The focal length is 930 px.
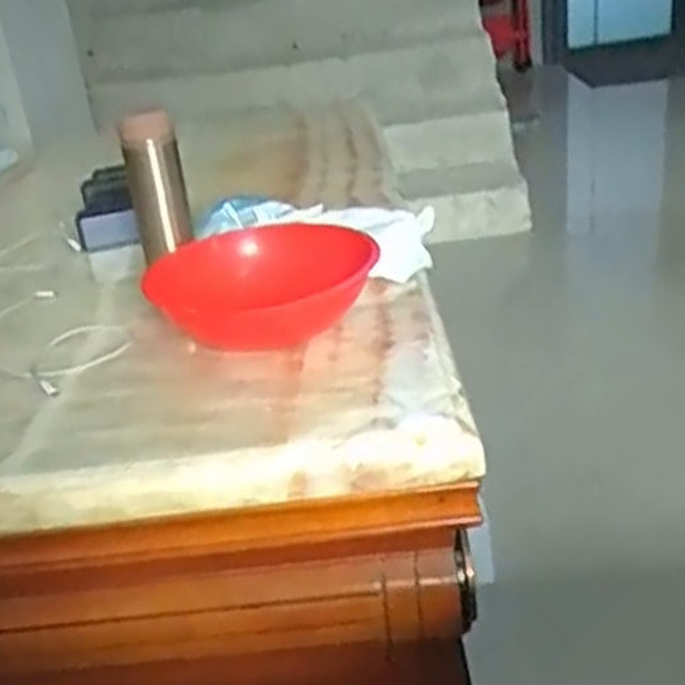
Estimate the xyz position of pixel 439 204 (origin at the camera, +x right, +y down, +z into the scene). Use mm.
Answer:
(302, -427, 2939)

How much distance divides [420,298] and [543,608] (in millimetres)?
608

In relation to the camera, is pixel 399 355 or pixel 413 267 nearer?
pixel 399 355

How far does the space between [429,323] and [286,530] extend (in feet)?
1.015

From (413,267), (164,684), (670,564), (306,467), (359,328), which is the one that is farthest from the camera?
(670,564)

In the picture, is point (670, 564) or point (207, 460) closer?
point (207, 460)

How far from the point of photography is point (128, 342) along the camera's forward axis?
1.062 metres

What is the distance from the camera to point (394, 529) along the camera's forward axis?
0.836 meters

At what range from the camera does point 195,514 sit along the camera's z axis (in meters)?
0.819

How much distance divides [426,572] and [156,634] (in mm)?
272

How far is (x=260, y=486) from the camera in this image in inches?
31.63

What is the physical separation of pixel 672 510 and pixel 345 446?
80.1 centimetres

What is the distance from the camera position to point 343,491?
806 mm

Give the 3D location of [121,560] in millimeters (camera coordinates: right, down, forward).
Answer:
(-204, 202, 845)

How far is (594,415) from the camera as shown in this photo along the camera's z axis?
1.490m

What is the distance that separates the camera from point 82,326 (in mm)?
1115

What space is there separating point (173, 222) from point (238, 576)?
512 millimetres

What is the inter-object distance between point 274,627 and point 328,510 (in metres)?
0.155

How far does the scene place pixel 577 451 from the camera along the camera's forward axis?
1484 millimetres

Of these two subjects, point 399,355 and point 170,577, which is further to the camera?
point 399,355

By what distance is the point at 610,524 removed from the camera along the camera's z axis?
56.76 inches

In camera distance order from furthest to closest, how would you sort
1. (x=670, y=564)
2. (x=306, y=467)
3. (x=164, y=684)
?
(x=670, y=564)
(x=164, y=684)
(x=306, y=467)

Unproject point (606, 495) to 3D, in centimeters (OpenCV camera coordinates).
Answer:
(41.0, 23.9, 145.4)
